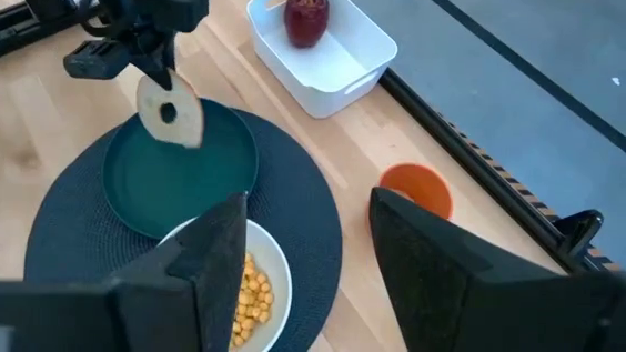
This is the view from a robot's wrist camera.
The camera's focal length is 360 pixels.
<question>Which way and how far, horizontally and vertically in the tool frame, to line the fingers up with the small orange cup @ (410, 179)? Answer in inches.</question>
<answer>Right by 5.9 inches, down by 4.7 inches</answer>
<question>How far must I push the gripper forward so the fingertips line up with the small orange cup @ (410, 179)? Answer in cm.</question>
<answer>About 27.8 centimeters</answer>
